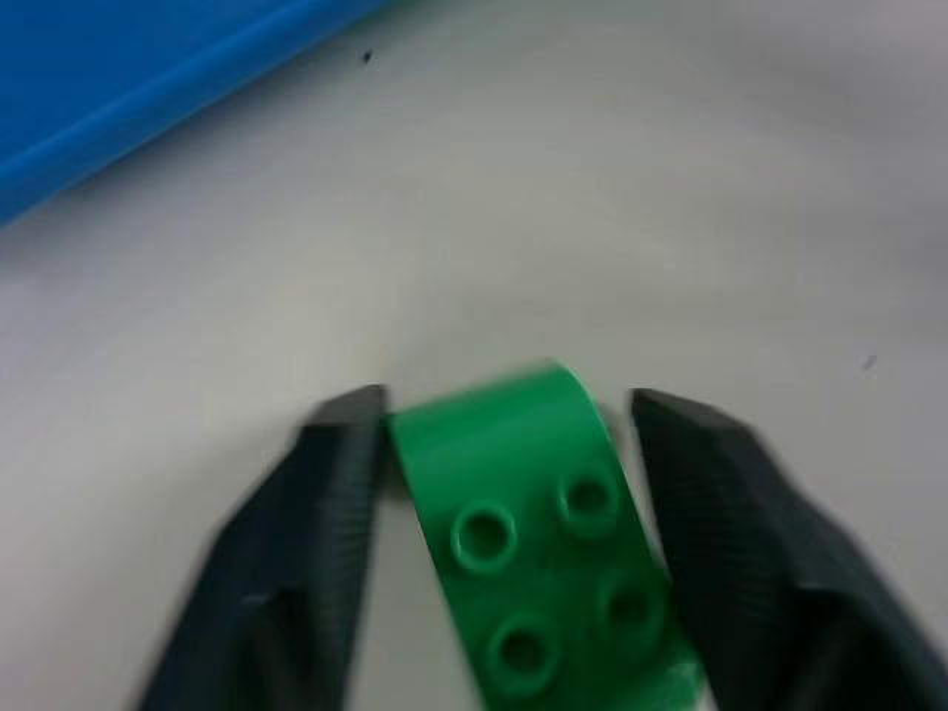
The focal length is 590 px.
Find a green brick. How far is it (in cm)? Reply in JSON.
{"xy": [539, 520], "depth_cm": 8.3}
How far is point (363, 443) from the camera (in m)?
0.085
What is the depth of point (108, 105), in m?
0.091
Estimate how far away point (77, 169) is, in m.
0.091
